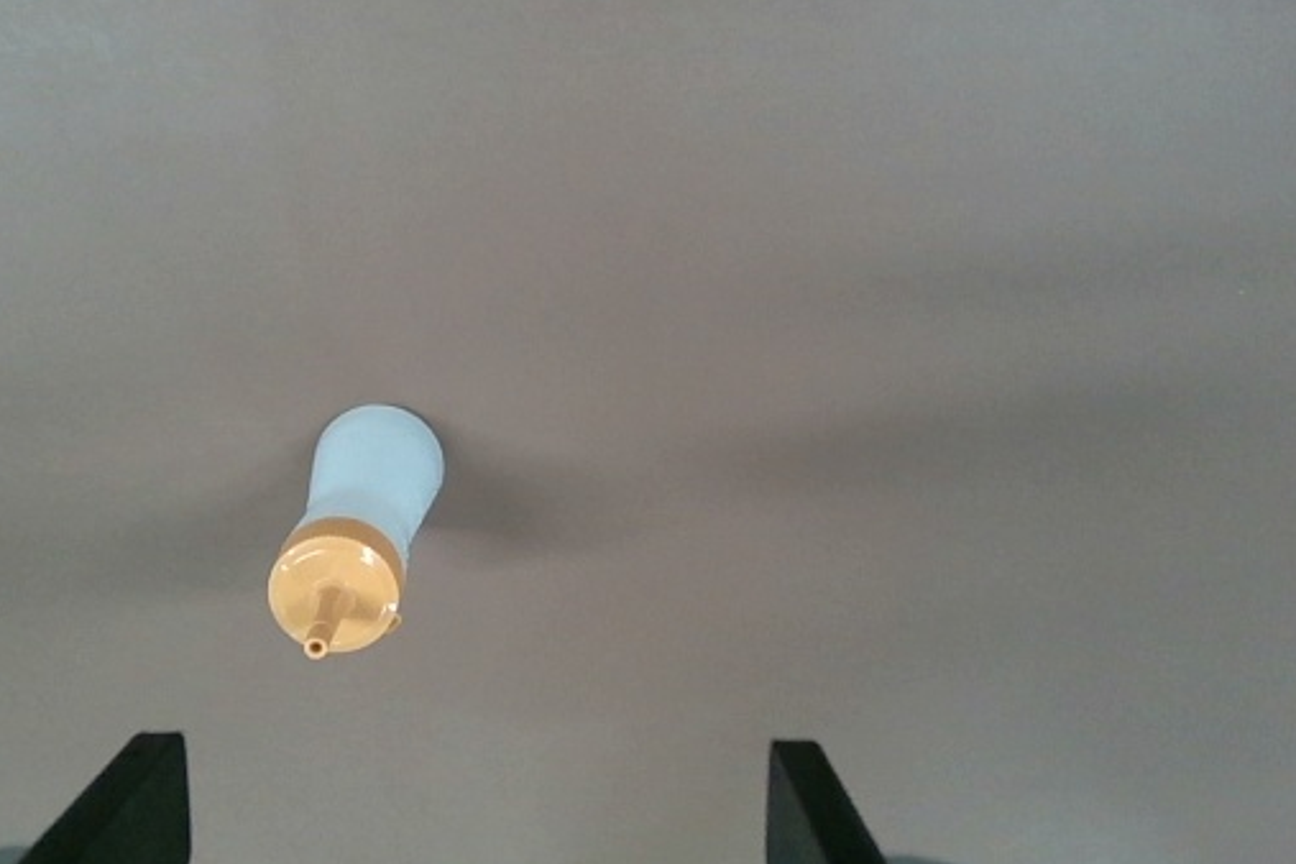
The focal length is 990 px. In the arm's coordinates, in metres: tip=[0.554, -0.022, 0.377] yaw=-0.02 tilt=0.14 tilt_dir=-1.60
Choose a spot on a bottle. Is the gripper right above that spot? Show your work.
Bottle: at (377, 466)
Going straight down, the gripper lands at: (523, 330)
Gap right in the picture ≈ -0.070 m
Gap up in the picture ≈ -0.050 m
Picture right, in the arm's axes = (cos(yaw), sin(yaw)) = (cos(-0.02), sin(-0.02)) = (1.000, -0.020)
Picture up, in the arm's axes = (-sin(yaw), cos(yaw)) = (0.020, 1.000)
Move = gap right * picture right + gap up * picture up = -0.070 * (1.000, -0.020) + (-0.050) * (0.020, 1.000) = (-0.071, -0.049) m
New position = tip + move = (0.554, -0.022) + (-0.071, -0.049) = (0.483, -0.071) m
Length of the move = sqrt((-0.071)^2 + (-0.049)^2) = 0.086 m
Lined up (within 0.02 m)? 0.086 >= 0.02, so no
